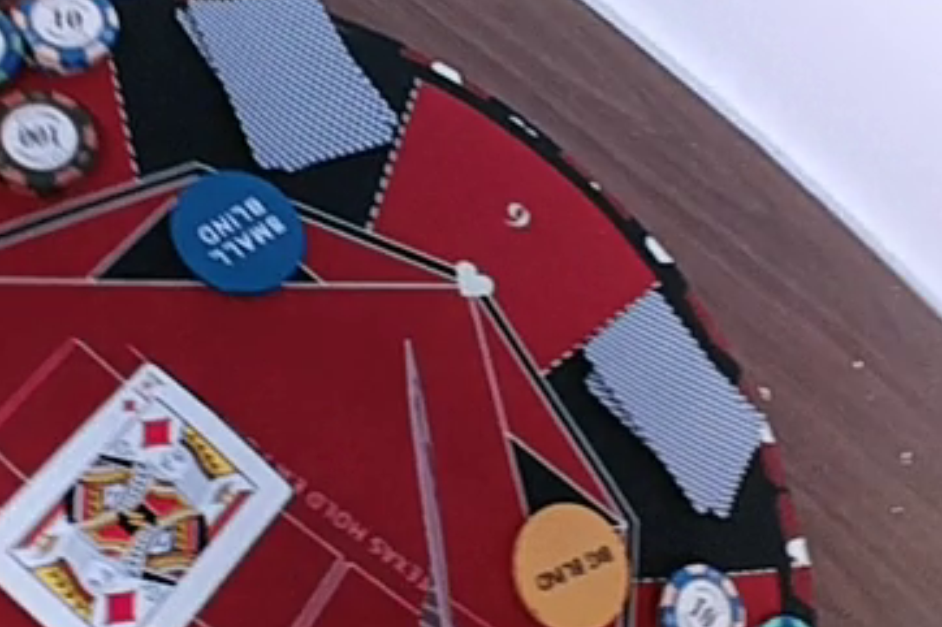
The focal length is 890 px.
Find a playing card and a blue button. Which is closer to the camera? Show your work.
Playing card: at (144, 511), depth ≈ 24.3 cm
Blue button: at (235, 230), depth ≈ 30.2 cm
Comparison: 24.3 < 30.2
Closer: playing card
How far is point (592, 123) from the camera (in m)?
0.43
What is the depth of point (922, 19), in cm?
42.6
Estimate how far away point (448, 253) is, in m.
0.35
